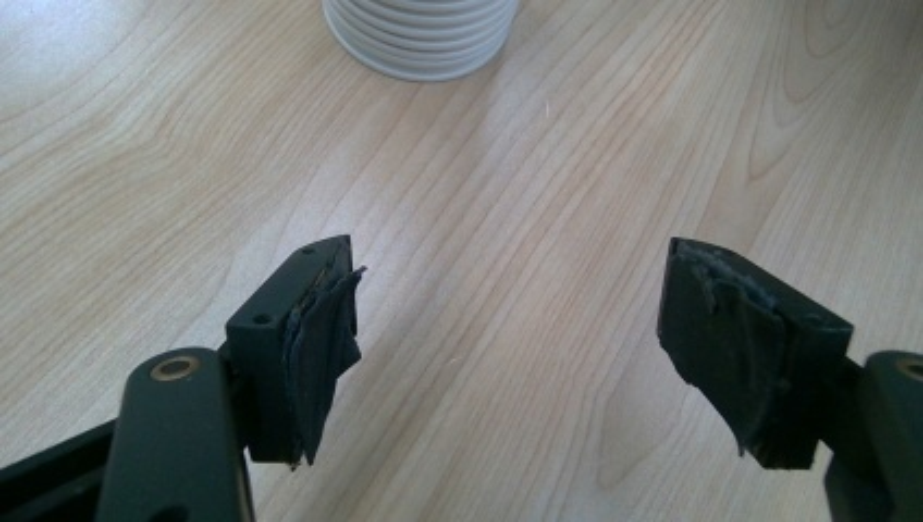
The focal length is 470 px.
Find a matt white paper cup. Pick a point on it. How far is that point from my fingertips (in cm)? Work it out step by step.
Where the fingertips would meet: at (503, 269), depth ~ 11.2 cm
Matt white paper cup: at (425, 40), depth ~ 15.5 cm
Forward = object depth - fingertip depth = 15.5 - 11.2 = 4.3 cm
Right of the fingertips ~ -2.2 cm
Down from the fingertips ~ -7.5 cm
Straight-line distance = sqrt(forward**2 + right**2 + down**2) = sqrt(4.3**2 + (-2.2)**2 + (-7.5)**2) = 8.9 cm
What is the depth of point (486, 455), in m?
0.14
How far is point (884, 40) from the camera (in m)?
0.21
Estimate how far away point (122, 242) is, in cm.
14.1
